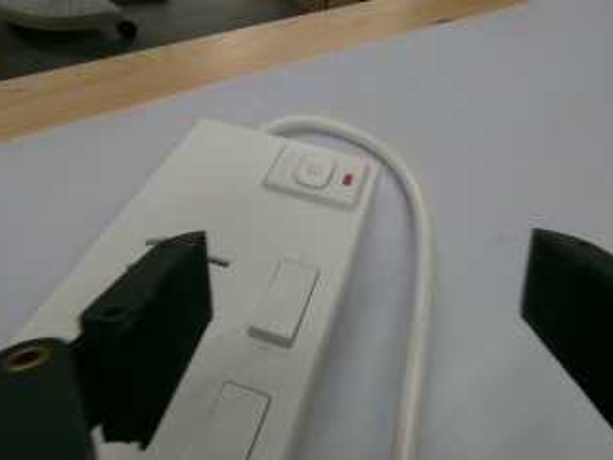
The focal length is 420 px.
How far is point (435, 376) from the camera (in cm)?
14.6
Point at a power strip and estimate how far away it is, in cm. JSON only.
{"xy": [278, 194], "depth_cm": 16.2}
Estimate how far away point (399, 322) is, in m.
0.16
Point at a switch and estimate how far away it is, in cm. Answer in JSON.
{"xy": [280, 309], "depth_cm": 13.0}
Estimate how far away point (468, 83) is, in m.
0.27
